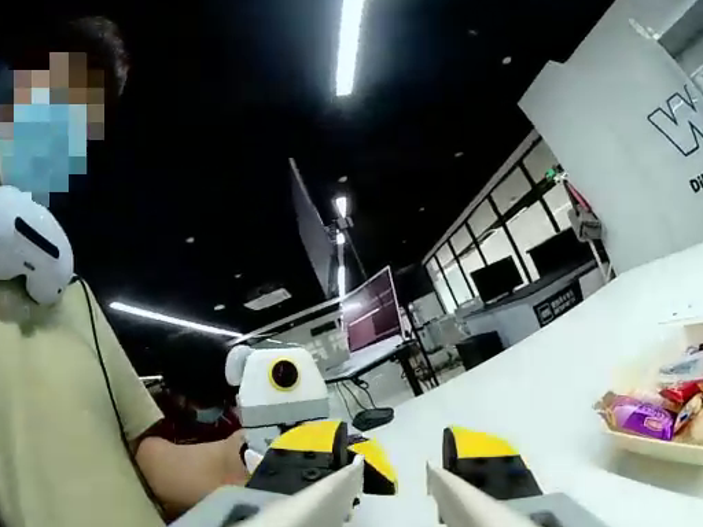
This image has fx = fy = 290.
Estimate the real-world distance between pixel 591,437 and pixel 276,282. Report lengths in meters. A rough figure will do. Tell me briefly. My estimate is 5.0 m.
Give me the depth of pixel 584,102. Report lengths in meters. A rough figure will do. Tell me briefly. It's 1.7 m away.
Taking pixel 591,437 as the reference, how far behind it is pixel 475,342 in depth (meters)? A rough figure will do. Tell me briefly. Roughly 2.3 m.
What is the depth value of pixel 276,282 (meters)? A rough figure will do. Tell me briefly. About 4.9 m from the camera.
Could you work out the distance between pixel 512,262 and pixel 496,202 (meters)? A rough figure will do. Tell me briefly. Estimated: 1.7 m.
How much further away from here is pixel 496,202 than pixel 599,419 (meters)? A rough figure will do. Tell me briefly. Approximately 4.0 m.
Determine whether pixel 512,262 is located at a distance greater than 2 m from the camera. Yep
